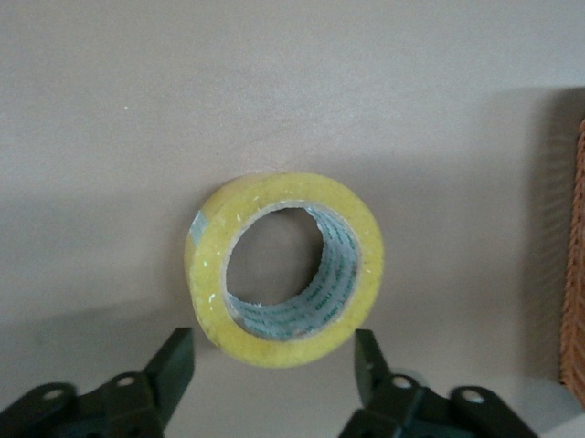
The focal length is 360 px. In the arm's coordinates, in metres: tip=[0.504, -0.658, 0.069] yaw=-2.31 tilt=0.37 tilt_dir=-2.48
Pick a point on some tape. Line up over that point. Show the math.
Tape: at (286, 270)
Going straight down, the gripper lands at: (257, 330)
Error right in the image ≈ 0.031 m
Error up in the image ≈ 0.019 m
Image right, in the arm's axes = (cos(yaw), sin(yaw)) = (cos(-2.31), sin(-2.31)) = (-0.674, -0.739)
Image up, in the arm's axes = (-sin(yaw), cos(yaw)) = (0.739, -0.674)
Move = error right × image right + error up × image up = 0.031 × (-0.674, -0.739) + 0.019 × (0.739, -0.674) = (-0.007, -0.036) m
Goal = tip + move = (0.504, -0.658) + (-0.007, -0.036) = (0.497, -0.694) m
Distance to move = √((-0.007)² + (-0.036)²) = 0.037 m
Lined up already (within 0.02 m)? 0.037 ≥ 0.02, so no
